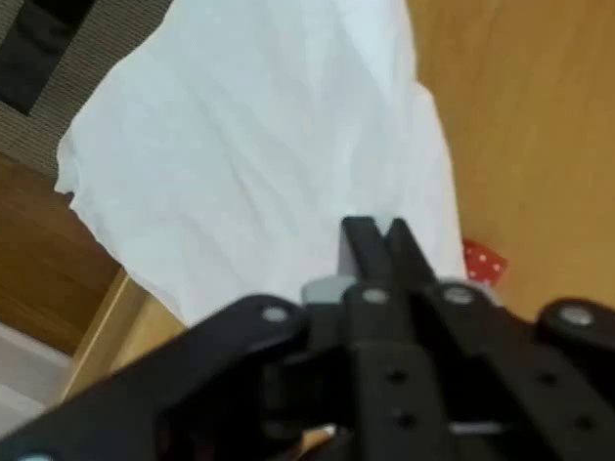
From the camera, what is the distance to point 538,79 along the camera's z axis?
0.974ft

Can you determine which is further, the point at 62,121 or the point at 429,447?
the point at 62,121

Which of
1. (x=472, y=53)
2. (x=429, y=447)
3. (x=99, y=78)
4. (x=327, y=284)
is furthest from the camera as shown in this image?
(x=99, y=78)

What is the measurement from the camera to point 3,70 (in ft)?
2.842

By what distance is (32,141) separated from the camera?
963 millimetres

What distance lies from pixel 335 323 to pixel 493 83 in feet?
0.642

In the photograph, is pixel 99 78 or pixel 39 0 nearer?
pixel 39 0

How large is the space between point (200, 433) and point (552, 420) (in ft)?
0.154

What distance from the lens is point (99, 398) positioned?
97 millimetres

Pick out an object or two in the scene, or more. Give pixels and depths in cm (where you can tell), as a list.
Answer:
- white napkin (265, 120)
- wooden tabletop (608, 91): 30.4 cm

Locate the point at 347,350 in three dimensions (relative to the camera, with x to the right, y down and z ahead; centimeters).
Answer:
(0.6, 1.8, 10.8)

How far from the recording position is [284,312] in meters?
0.121

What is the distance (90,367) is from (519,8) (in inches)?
9.00

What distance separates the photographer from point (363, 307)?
12.5 centimetres

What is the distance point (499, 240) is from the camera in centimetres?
30.4

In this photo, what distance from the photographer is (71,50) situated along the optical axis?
0.947 meters

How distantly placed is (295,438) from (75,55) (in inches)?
36.33

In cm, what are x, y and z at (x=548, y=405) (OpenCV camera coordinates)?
(3.0, 2.2, 9.6)
